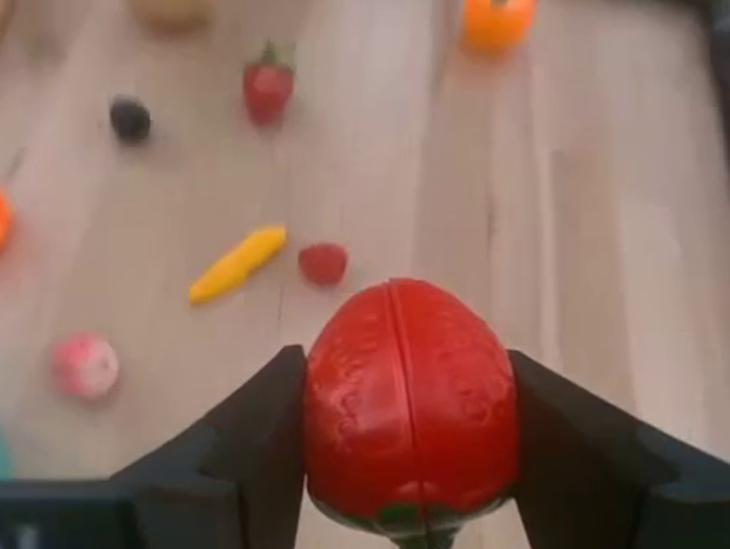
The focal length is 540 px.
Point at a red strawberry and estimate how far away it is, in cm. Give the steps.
Pixel: (270, 74)
Opposite edges: (269, 42), (269, 122)
Size in the image = 122 - 42 = 80 px
Real size ≈ 4.9 cm
Depth = focal length * real size / size in the image = 540 * 4.9 / 80 = 33.1 cm
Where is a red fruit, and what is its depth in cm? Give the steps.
Pixel: (322, 257)
Opposite edges: (299, 263), (345, 263)
Size in the image = 345 - 299 = 46 px
Real size ≈ 2.7 cm
Depth = focal length * real size / size in the image = 540 * 2.7 / 46 = 31.7 cm
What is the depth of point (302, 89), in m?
0.362
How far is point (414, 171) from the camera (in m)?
0.352
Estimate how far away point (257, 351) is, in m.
0.289
